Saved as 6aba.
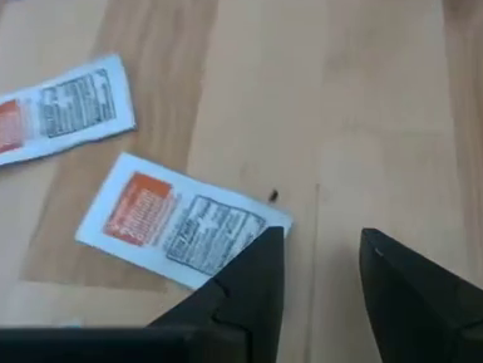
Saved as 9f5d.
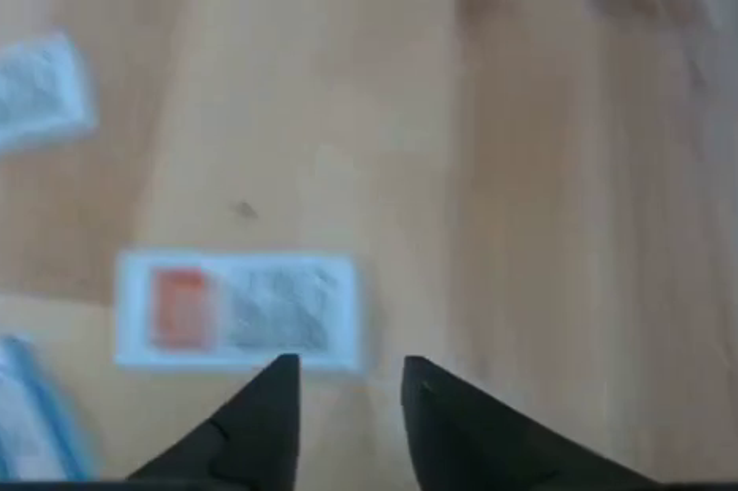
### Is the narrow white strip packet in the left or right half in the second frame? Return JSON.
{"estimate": "left"}

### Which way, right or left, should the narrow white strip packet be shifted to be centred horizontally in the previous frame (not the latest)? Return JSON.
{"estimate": "right"}

